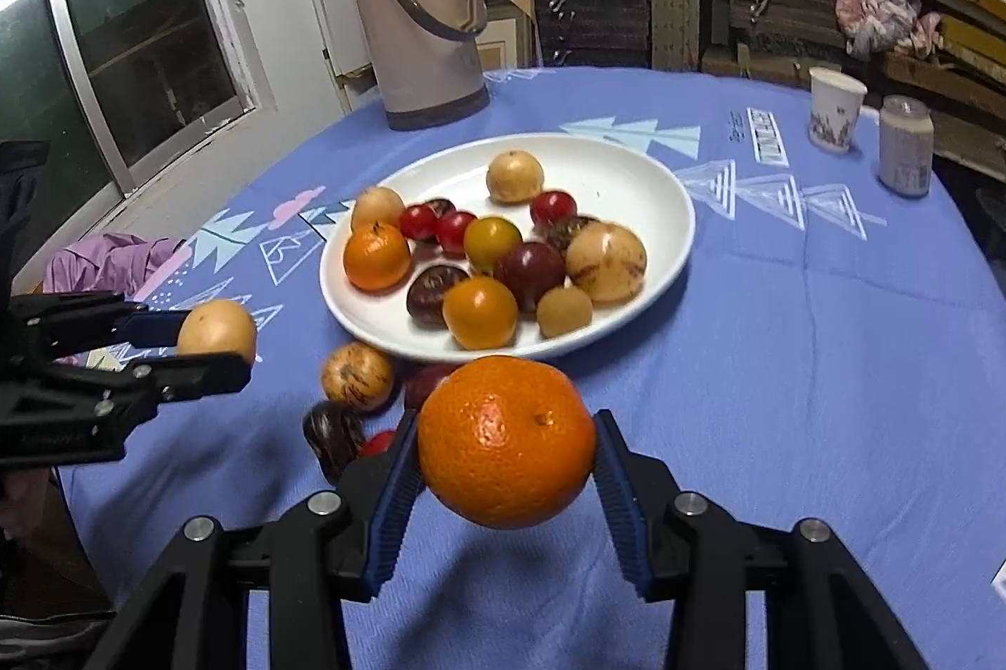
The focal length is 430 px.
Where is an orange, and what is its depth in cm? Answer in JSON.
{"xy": [506, 434], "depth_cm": 9.8}
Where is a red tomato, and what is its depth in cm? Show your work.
Location: (549, 207)
Edges: (530, 216), (572, 196)
Size in the image = √((572 − 530)² + (216 − 196)²) = 47 px
Physical size ≈ 3.2 cm
Depth = focal length × physical size ÷ size in the image = 430 × 3.2 ÷ 47 = 29.3 cm
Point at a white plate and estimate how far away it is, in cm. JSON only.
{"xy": [611, 182], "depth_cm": 33.4}
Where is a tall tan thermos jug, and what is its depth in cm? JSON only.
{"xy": [420, 20], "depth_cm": 43.6}
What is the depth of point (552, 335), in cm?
22.4
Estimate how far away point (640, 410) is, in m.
0.202
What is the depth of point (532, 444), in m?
0.097
